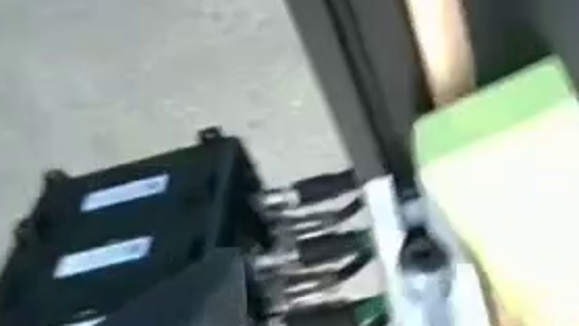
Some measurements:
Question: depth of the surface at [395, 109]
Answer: 13.5 cm

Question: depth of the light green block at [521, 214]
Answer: 12.1 cm

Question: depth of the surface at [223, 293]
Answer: 9.1 cm

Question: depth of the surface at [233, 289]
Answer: 9.5 cm

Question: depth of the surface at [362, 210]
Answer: 15.0 cm

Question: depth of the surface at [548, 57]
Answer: 12.6 cm

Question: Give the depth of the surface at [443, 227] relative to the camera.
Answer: 12.9 cm

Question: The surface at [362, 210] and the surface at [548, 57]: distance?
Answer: 5.1 cm

